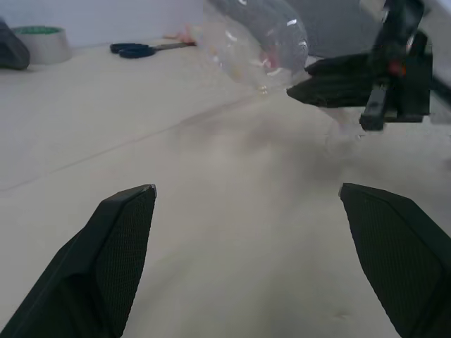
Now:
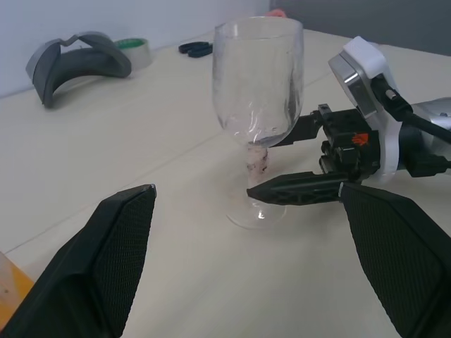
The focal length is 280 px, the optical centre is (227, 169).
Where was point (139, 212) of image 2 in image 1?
on the gripper
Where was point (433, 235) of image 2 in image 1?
on the gripper
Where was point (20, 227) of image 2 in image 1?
out of view
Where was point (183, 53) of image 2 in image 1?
[115, 53]
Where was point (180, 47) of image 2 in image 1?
[111, 46]
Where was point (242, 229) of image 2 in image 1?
hidden
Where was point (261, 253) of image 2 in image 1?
out of view
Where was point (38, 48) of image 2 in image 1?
out of view
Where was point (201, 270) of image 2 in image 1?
out of view
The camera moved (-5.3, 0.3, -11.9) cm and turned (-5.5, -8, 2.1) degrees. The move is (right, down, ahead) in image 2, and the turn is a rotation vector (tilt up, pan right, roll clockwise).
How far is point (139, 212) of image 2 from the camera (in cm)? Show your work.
Match in image 1: it moves with the camera, so can't triangulate
Estimated depth ~ 8.6 cm
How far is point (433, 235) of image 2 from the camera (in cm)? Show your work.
Match in image 1: it moves with the camera, so can't triangulate
Estimated depth ~ 6.4 cm
